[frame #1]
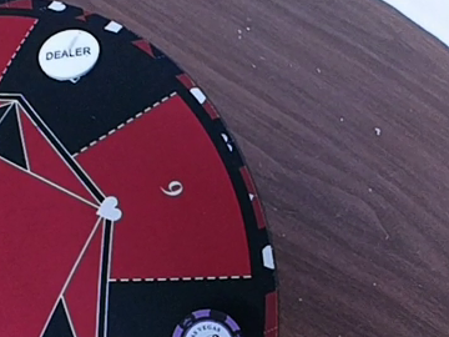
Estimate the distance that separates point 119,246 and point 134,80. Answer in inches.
5 inches.
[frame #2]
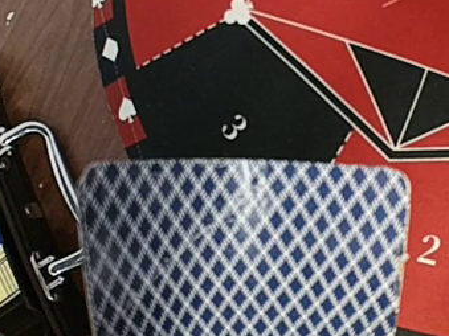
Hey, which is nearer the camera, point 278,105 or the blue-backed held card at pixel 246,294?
The blue-backed held card at pixel 246,294.
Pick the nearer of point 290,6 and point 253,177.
Point 253,177.
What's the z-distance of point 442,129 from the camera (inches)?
7 inches.
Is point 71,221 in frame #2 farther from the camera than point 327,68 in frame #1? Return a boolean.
False
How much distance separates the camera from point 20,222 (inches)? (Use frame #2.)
11 inches.
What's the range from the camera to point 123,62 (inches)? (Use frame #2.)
10 inches.
